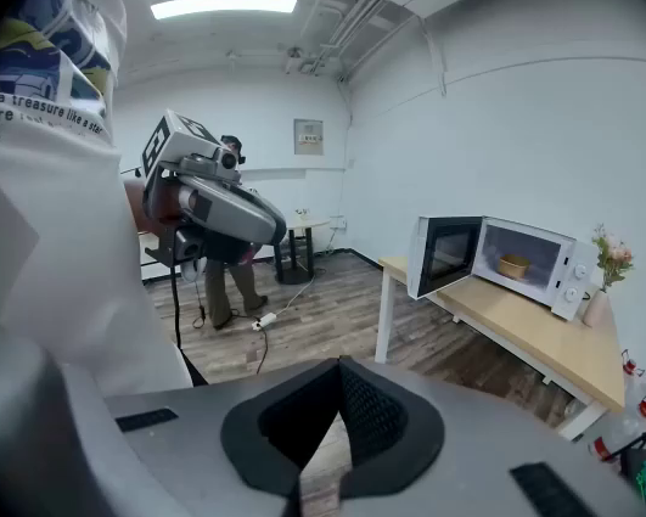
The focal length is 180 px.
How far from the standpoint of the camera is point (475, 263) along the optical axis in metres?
0.573

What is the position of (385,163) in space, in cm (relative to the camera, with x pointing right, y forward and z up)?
(72.7, 200.1, 115.1)

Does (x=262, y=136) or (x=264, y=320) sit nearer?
(x=264, y=320)

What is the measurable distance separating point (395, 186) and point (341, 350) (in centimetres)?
177.5

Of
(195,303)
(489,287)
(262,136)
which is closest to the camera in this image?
(489,287)

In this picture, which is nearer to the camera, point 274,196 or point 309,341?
point 309,341

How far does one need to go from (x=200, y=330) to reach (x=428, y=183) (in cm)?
246.0

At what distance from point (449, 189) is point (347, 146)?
6.330ft

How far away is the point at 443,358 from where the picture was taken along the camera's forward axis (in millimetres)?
993

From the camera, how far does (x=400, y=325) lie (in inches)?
54.03

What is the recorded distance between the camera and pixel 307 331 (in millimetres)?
1403

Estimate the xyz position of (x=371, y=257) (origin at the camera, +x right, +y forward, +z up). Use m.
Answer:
(0.710, 2.623, 0.020)

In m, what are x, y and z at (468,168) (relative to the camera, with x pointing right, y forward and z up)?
(1.123, 1.106, 0.723)

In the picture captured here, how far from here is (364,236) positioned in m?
2.697

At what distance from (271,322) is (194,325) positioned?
75.3 centimetres

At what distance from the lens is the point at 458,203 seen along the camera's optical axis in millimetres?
1265

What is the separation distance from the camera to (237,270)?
156.4 cm

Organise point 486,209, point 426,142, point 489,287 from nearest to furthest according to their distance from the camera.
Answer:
point 489,287 → point 486,209 → point 426,142

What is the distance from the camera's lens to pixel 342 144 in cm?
264.5

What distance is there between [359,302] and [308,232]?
0.997 meters

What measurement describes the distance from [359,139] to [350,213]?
1136mm

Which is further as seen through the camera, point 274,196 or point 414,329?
point 274,196

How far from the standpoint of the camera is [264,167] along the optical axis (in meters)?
2.470
